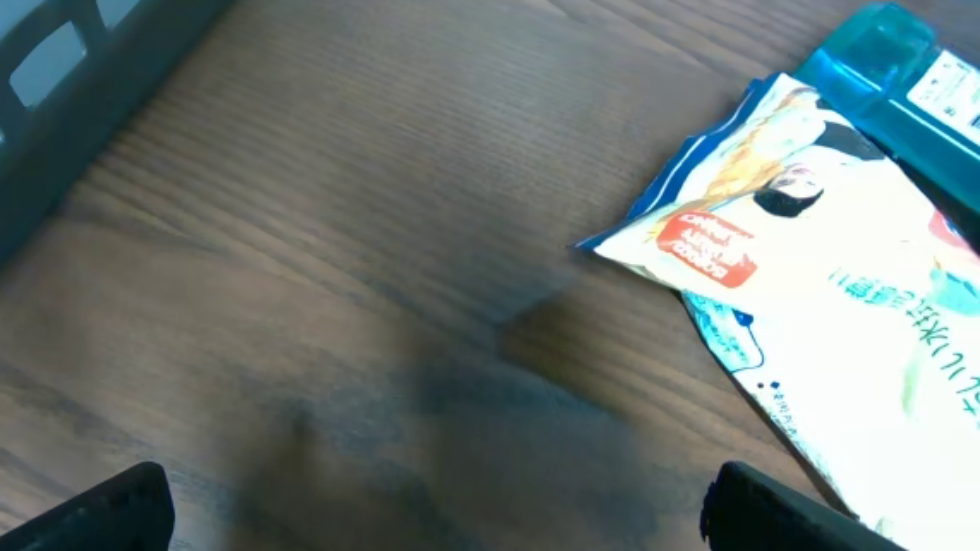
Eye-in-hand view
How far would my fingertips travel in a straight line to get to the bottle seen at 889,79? 250 mm
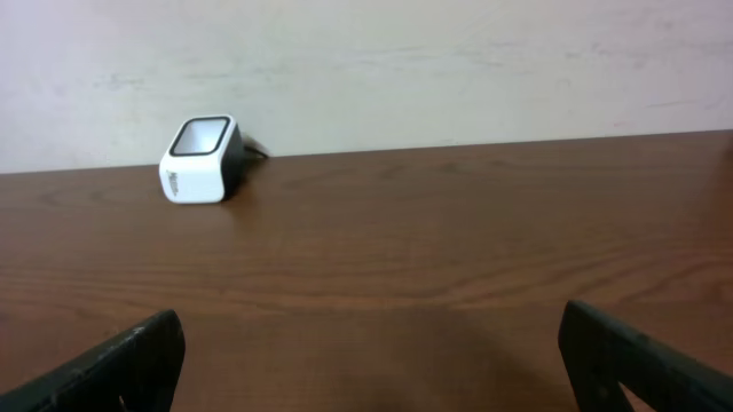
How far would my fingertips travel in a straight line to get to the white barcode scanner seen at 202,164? 433 mm
